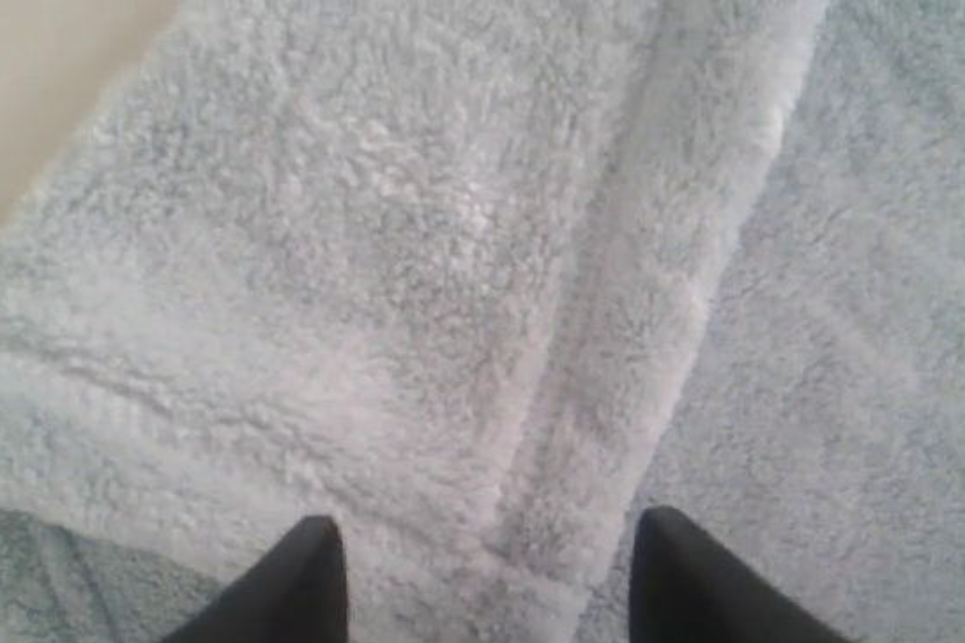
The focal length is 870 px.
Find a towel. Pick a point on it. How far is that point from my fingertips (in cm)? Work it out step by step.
Where the fingertips would meet: pixel (499, 616), depth ≈ 12.0 cm
Towel: pixel (372, 264), depth ≈ 14.4 cm
Forward = object depth - fingertip depth = 14.4 - 12.0 = 2.4 cm
Right of the fingertips ≈ -2.1 cm
Down from the fingertips ≈ -5.2 cm
Total distance = sqrt(forward^2 + right^2 + down^2) = sqrt(2.4^2 + (-2.1)^2 + (-5.2)^2) = 6.1 cm
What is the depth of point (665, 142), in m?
0.137
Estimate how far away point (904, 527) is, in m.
0.141
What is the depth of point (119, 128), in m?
0.143
